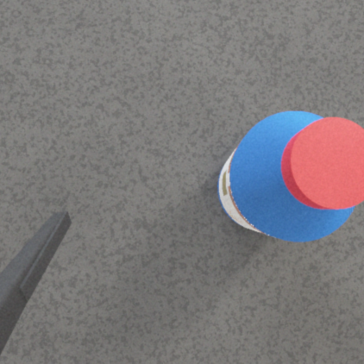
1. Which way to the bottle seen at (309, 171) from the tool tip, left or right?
right
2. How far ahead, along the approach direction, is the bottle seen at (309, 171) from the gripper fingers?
0.9 in
